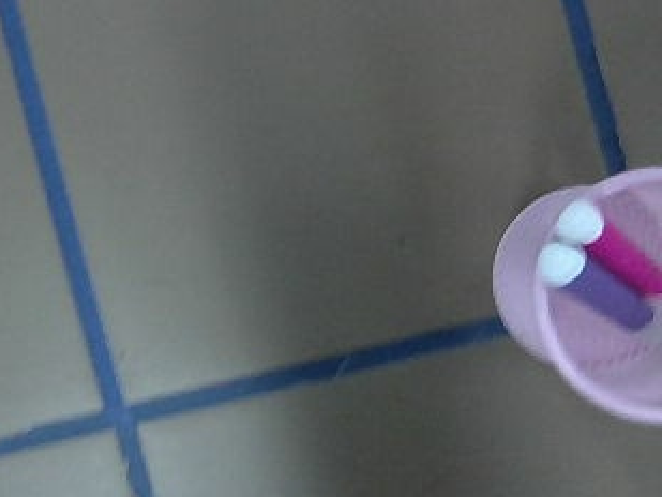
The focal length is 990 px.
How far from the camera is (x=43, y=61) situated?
0.437 m

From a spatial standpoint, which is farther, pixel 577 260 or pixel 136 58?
pixel 136 58

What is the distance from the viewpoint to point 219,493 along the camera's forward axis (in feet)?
1.470

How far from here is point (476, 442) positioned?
1.479ft

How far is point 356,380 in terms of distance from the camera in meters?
0.448

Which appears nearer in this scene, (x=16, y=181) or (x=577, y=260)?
(x=577, y=260)

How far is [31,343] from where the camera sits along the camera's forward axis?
1.451ft

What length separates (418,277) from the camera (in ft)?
1.467

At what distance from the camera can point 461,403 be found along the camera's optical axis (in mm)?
450

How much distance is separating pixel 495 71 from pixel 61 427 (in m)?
0.252

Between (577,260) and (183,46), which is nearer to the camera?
(577,260)

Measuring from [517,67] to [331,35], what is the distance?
0.275ft

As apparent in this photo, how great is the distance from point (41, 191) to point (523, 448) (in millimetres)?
244

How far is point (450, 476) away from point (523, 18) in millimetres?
206

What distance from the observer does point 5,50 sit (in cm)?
43.7

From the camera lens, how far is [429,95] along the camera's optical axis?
0.444 metres

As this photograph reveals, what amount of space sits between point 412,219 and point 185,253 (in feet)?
0.337

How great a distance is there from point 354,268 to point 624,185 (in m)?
0.137

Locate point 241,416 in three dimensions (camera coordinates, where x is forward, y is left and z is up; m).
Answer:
(0.447, 0.041, -0.075)

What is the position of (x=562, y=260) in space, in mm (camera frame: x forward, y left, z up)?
(330, -75, -4)

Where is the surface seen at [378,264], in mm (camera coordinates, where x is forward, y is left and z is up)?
(446, -21, -7)
